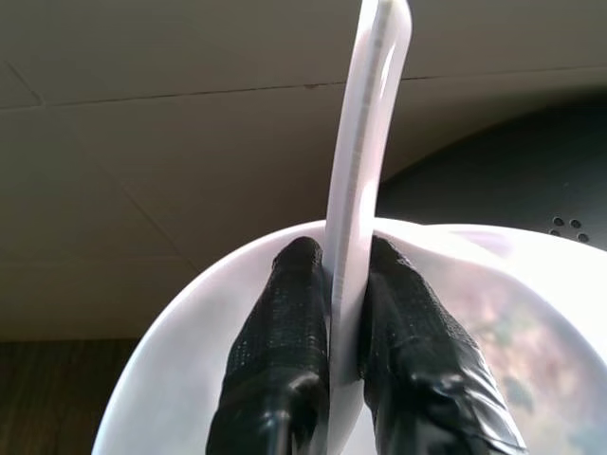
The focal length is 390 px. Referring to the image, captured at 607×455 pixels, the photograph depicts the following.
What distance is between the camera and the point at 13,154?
0.913ft

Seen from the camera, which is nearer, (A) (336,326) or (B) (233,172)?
(A) (336,326)

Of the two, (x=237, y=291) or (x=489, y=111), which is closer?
(x=237, y=291)

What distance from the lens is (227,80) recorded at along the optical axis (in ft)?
0.710

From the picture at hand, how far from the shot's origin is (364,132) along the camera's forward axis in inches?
2.65

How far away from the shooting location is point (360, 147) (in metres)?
0.068

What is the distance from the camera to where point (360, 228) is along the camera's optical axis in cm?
7.1

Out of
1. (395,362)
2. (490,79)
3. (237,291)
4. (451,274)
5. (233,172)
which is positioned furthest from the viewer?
(233,172)

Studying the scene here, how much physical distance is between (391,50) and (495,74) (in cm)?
18.1

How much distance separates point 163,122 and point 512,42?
0.671 ft

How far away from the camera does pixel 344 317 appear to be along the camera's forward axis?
7.4cm

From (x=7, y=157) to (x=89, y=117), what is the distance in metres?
0.092

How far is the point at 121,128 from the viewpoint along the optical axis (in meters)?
0.251

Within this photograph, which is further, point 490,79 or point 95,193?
point 95,193

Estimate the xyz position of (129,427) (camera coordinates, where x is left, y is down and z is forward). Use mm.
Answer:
(55, 65, 121)

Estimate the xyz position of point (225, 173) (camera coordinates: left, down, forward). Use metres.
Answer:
(0.061, -0.038, 0.297)

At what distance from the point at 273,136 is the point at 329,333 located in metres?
0.198

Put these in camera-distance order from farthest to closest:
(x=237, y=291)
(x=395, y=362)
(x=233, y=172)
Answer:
(x=233, y=172)
(x=237, y=291)
(x=395, y=362)

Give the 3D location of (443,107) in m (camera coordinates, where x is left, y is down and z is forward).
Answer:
(-0.086, -0.071, 0.235)

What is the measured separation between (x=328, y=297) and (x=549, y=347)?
0.085 metres

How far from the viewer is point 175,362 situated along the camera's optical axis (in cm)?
13.5

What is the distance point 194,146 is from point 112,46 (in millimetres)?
83

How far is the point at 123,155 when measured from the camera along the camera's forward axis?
278 millimetres
